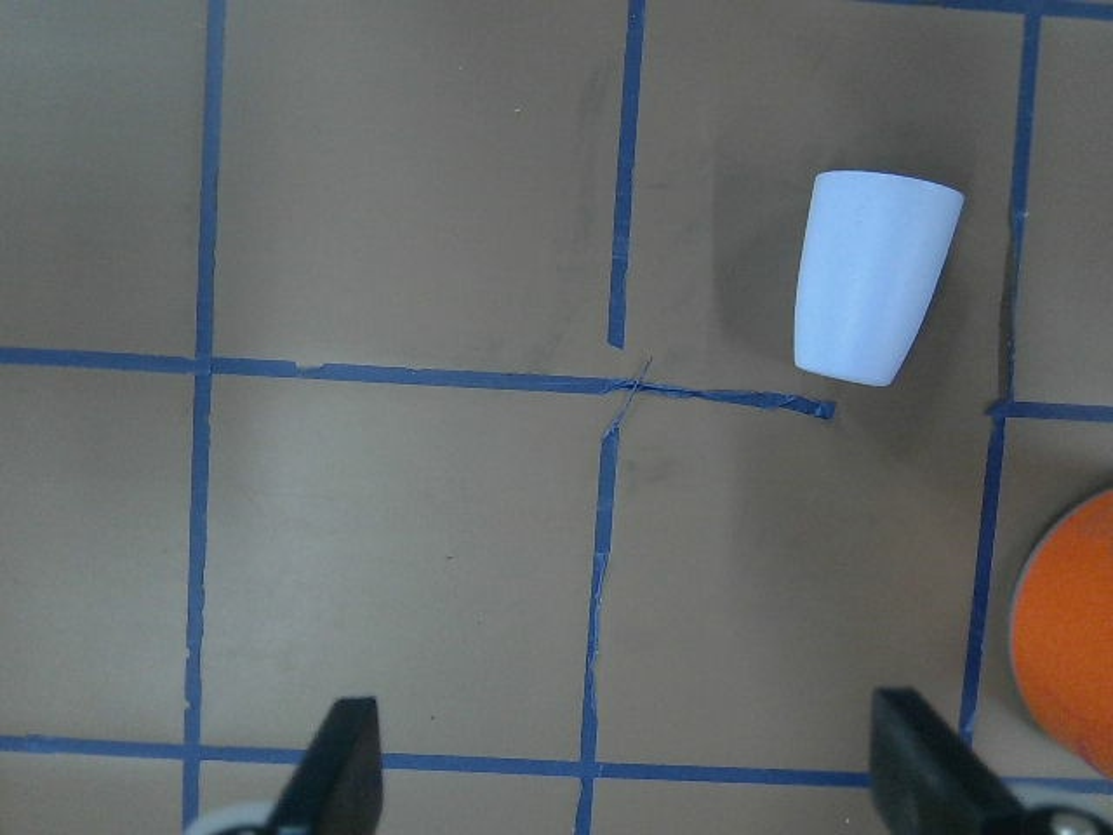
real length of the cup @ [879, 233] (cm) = 10.6
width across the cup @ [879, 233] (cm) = 7.0
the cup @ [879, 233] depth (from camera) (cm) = 41.6
